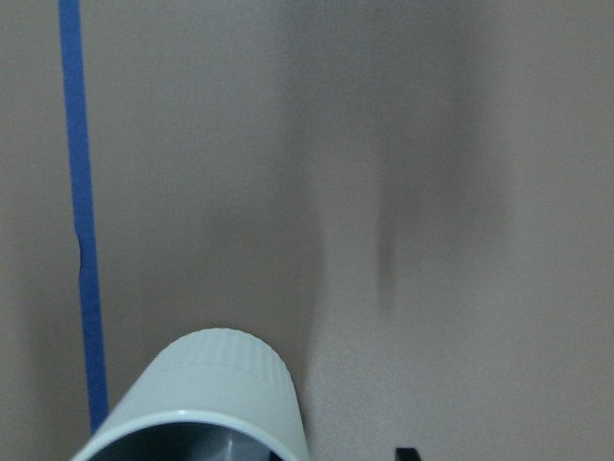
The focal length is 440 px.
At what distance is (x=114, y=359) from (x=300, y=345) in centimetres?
9.4

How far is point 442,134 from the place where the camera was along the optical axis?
209 mm

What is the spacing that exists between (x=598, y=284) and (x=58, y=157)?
0.27m

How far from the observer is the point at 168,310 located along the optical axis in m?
0.22

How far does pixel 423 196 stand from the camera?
212 mm

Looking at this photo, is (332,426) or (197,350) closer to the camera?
(197,350)

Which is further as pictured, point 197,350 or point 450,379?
point 450,379

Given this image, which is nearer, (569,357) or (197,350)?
(197,350)

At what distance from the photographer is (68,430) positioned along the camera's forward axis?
22.7 cm

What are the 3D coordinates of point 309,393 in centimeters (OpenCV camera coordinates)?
(0.1, 8.3, 22.4)

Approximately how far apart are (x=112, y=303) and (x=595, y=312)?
23.8 centimetres

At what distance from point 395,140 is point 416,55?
0.04 metres

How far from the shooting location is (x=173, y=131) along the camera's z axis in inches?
8.24

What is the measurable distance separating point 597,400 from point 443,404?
7.8cm

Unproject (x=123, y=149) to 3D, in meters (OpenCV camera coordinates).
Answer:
(-0.088, -0.038, 0.211)

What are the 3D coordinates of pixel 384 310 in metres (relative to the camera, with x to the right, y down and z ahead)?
(0.037, 0.040, 0.219)

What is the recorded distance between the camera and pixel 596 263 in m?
0.21

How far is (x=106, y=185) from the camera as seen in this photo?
0.21 metres

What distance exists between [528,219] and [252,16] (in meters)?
0.16

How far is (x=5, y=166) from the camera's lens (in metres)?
0.21

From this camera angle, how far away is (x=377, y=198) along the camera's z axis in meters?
0.21
